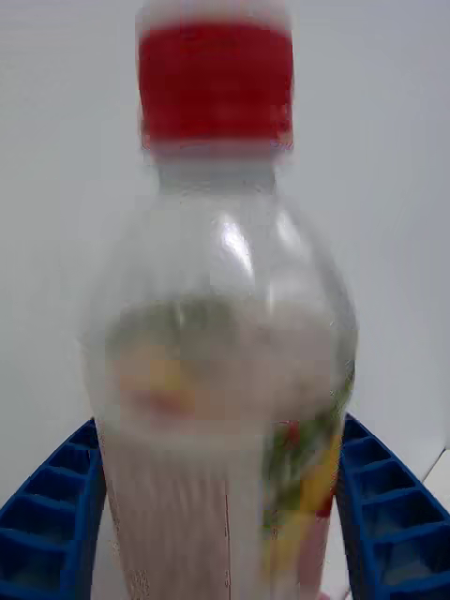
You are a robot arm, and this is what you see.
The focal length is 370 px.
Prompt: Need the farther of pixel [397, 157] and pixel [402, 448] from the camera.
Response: pixel [402, 448]

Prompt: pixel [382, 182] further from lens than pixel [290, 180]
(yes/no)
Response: yes

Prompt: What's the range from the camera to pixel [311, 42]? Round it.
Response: 25 centimeters

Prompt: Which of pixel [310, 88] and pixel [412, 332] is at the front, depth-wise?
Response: pixel [310, 88]

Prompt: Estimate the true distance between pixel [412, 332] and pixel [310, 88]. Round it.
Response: 32 centimeters

